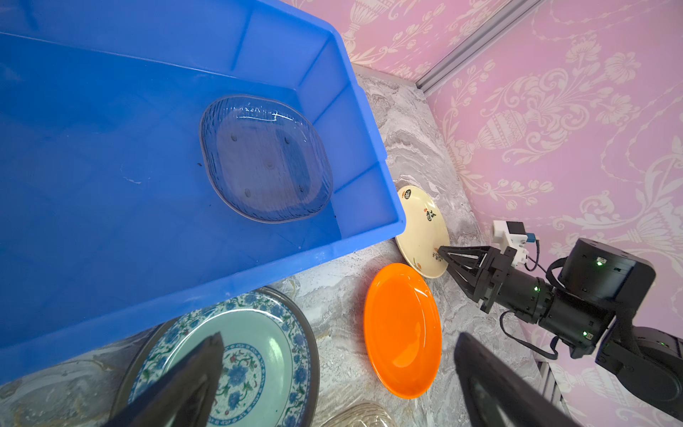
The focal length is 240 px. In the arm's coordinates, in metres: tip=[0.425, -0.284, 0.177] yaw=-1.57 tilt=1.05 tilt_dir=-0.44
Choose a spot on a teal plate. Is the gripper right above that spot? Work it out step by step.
Teal plate: at (236, 369)
Going straight down, the gripper lands at: (232, 336)
Error right in the image ≈ 0.008 m
Error up in the image ≈ -0.023 m
Image right, in the arm's axes = (cos(yaw), sin(yaw)) = (cos(-1.57), sin(-1.57)) = (0.001, -1.000)
Image up, in the arm's axes = (-sin(yaw), cos(yaw)) = (1.000, 0.001)
Move = error right × image right + error up × image up = 0.008 × (0.001, -1.000) + (-0.023) × (1.000, 0.001) = (-0.023, -0.008) m
New position = tip + move = (0.425, -0.284) + (-0.023, -0.008) = (0.402, -0.292) m
Length of the move = √((-0.023)² + (-0.008)²) = 0.024 m
Lined up (within 0.02 m)? 0.024 ≥ 0.02, so no
